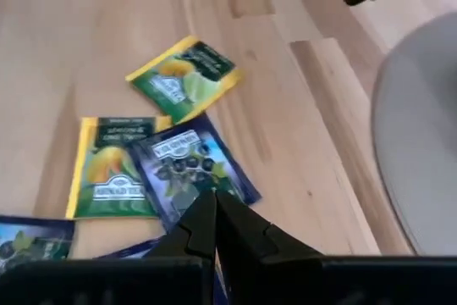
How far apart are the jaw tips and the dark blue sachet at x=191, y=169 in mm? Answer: 77
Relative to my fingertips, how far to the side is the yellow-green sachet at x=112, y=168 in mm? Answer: left by 63
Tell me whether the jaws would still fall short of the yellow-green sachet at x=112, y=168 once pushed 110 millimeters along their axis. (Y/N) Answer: N
